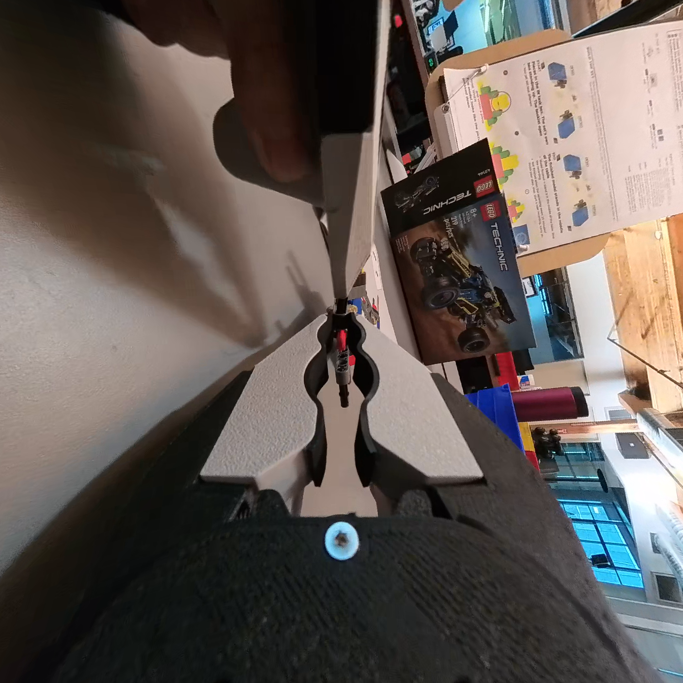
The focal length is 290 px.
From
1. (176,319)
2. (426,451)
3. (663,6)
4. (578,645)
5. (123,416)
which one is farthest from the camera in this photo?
(663,6)

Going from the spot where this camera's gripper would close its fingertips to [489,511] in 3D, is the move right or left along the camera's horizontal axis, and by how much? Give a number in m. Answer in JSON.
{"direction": "right", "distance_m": 0.030}

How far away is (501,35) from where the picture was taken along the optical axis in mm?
4583

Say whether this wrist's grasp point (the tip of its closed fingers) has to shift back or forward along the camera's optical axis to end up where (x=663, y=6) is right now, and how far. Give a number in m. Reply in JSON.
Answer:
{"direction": "forward", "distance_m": 0.433}

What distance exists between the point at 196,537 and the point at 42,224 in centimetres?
9.6

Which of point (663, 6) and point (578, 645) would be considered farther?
point (663, 6)

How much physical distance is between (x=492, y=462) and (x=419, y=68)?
6.569 ft

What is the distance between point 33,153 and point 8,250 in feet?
0.11

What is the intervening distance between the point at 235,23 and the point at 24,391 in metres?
0.11

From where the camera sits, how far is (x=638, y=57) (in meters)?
0.43

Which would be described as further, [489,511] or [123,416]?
[123,416]

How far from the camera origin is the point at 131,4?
94 mm

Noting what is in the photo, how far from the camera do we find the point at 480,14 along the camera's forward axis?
4498 mm

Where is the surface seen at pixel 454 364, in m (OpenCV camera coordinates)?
(0.272, 0.054, 0.690)

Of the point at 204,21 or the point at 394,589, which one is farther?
the point at 204,21

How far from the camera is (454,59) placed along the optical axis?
421mm

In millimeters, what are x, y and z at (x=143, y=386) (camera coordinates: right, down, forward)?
(-66, 15, 96)

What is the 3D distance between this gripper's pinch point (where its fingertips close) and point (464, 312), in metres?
0.28

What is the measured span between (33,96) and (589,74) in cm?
66.1

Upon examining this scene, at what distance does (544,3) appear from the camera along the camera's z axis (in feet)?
14.29

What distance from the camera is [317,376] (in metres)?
0.10

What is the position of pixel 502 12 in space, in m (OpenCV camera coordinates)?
(2.548, -5.188, 4.525)

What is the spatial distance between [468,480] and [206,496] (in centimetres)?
5.6

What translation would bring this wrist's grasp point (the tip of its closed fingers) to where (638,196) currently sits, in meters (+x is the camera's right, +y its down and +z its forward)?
(0.467, -0.214, 0.299)

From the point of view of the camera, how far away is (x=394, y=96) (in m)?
2.13

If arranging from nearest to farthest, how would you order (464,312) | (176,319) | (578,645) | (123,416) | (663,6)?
(578,645) < (123,416) < (176,319) < (464,312) < (663,6)

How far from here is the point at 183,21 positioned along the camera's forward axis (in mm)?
96
